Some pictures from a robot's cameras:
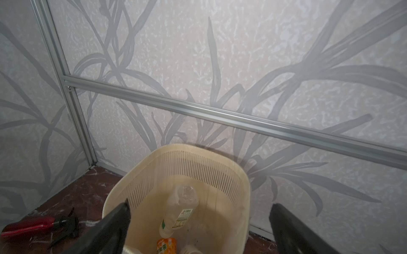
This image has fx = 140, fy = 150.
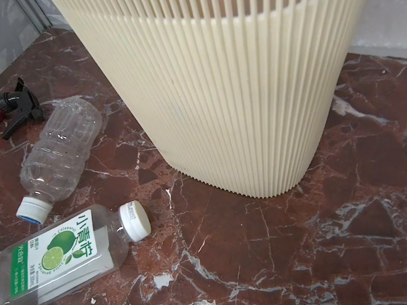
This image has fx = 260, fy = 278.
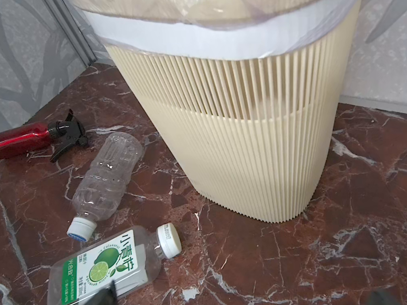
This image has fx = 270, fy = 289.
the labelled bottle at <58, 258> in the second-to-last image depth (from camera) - 257 millimeters
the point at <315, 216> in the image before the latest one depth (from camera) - 263 millimeters
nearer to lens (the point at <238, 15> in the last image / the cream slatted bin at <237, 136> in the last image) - The point at <238, 15> in the last image
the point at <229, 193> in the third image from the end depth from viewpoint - 379 millimeters
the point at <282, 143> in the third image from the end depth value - 392 millimeters
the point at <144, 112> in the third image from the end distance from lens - 517 millimeters
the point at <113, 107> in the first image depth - 561 millimeters
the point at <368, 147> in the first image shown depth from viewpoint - 294 millimeters
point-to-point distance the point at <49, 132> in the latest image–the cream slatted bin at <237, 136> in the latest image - 474 millimeters
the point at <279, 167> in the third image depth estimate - 264 millimeters
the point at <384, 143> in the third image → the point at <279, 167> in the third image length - 243 millimeters
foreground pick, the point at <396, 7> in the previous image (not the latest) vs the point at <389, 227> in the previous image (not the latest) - The point at <389, 227> in the previous image (not the latest)
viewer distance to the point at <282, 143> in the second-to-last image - 210 millimeters
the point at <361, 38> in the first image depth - 261 millimeters
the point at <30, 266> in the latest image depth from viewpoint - 437 millimeters
